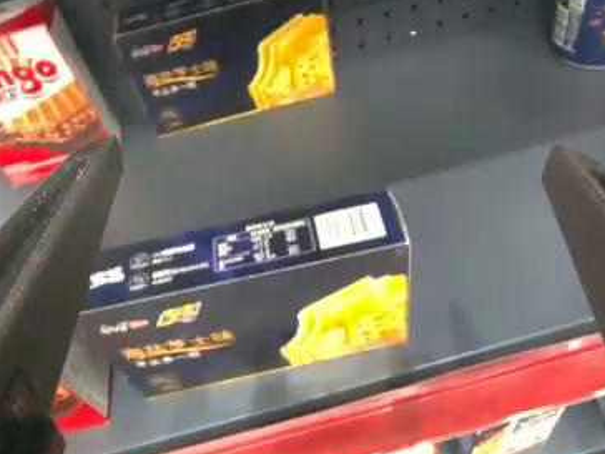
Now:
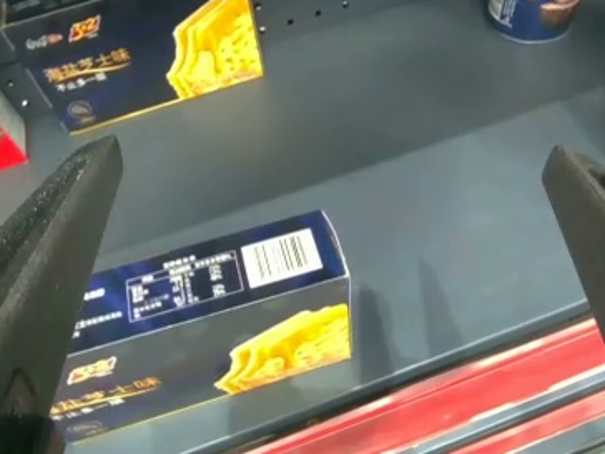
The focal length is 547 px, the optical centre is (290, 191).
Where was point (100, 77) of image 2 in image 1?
[191, 85]
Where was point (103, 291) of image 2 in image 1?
[193, 246]
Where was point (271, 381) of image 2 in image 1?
[332, 356]
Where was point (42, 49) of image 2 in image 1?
[144, 57]
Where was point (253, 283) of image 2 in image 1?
[323, 245]
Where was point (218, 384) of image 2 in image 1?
[284, 351]
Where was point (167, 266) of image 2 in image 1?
[248, 229]
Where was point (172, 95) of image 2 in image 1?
[251, 105]
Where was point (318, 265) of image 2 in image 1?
[382, 233]
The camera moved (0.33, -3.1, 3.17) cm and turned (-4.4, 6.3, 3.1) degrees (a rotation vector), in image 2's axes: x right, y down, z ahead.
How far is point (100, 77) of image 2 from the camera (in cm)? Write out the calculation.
In image 1: (191, 85)
Lens distortion: small
With the camera's turn undone = (191, 85) rotated by (4.4, -6.3, -3.1) degrees = (118, 45)
Shift in y = 45 - 77 = -32 px
Pixels from centre = 45 - 191 = -146 px
Depth = (focal length * move down - pixels from centre * move ahead) / shift = (547 * (-3.1) - (-146) * 3.17) / (-32) = (-1695.7 - (-462.82)) / (-32) = -1232.88 / (-32) = 38.5 cm
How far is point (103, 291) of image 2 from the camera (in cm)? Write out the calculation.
In image 1: (193, 246)
Lens distortion: small
With the camera's turn undone = (193, 246) rotated by (4.4, -6.3, -3.1) degrees = (132, 212)
Shift in y = 212 - 291 = -79 px
Pixels from centre = 212 - 191 = 21 px
Depth = (focal length * move down - pixels from centre * move ahead) / shift = (547 * (-3.1) - 21 * 3.17) / (-79) = (-1695.7 - 66.57) / (-79) = -1762.27 / (-79) = 22.3 cm
